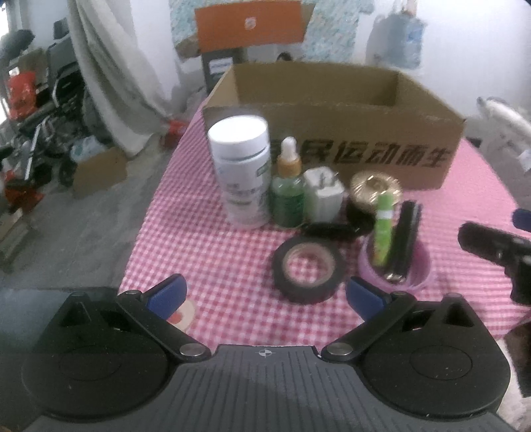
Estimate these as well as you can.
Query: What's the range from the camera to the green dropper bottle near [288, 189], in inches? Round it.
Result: approx. 9 inches
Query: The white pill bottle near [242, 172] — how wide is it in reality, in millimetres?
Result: approx. 50 millimetres
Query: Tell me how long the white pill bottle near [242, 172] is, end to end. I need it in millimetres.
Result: approx. 114 millimetres
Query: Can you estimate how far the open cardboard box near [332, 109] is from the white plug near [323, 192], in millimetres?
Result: approx. 82 millimetres
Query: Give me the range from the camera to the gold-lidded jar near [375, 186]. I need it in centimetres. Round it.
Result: approx. 23 centimetres
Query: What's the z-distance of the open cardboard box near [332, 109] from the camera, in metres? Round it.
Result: approx. 0.22 metres
